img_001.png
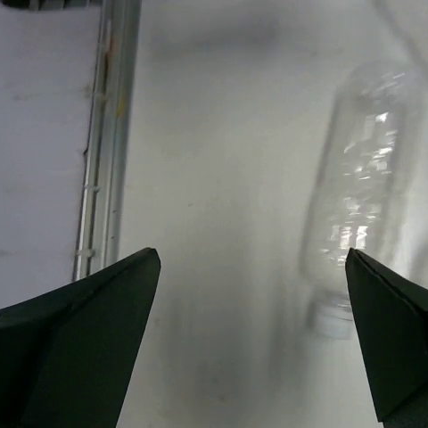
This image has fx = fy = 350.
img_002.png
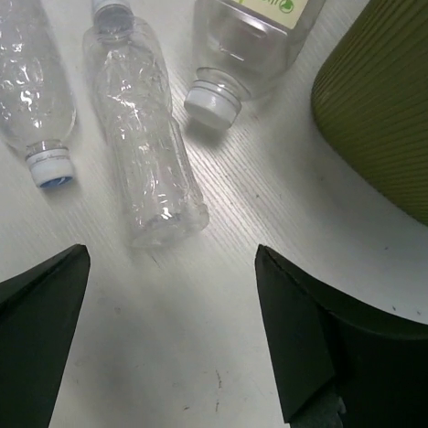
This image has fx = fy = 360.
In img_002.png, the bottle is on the left.
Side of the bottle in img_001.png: right.
